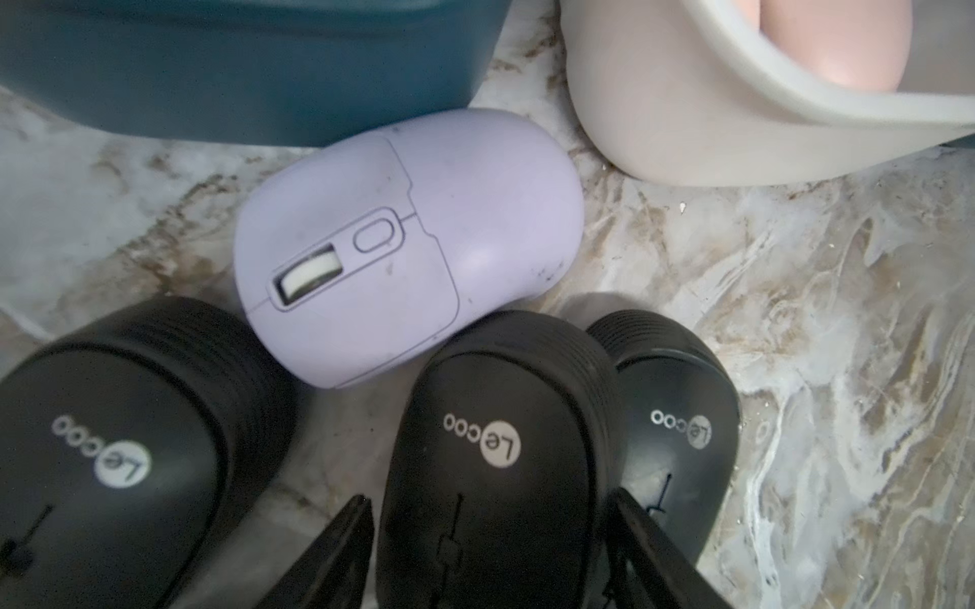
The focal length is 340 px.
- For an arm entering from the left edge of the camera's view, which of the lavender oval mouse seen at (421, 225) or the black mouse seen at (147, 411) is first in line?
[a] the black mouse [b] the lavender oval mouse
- [a] the black mouse
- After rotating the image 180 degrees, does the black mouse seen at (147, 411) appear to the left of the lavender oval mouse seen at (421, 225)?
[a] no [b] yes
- [a] no
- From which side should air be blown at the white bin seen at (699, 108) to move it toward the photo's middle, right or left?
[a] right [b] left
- [a] right
